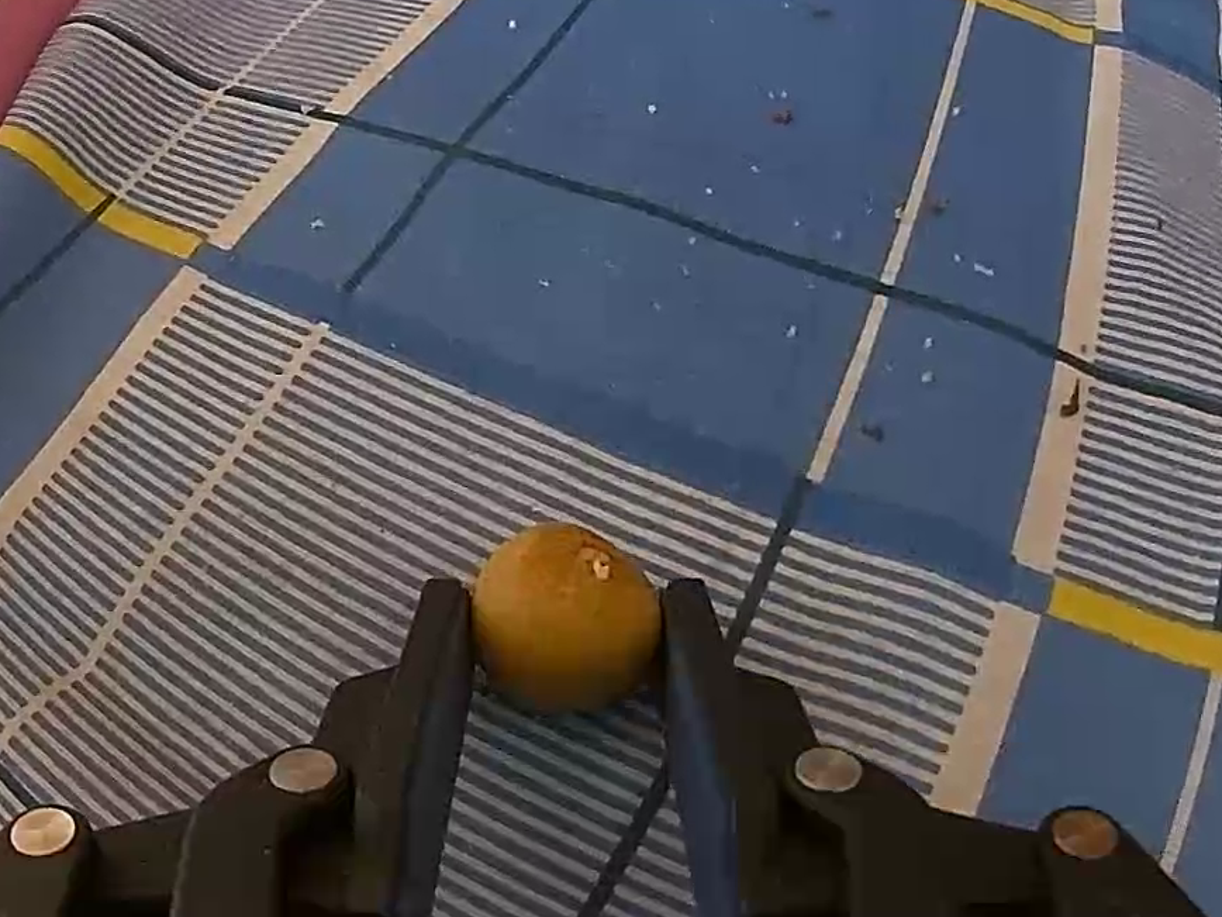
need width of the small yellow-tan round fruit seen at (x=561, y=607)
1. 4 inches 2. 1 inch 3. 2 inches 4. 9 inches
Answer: 2.
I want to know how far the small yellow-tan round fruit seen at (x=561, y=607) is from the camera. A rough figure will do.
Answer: 4 inches.
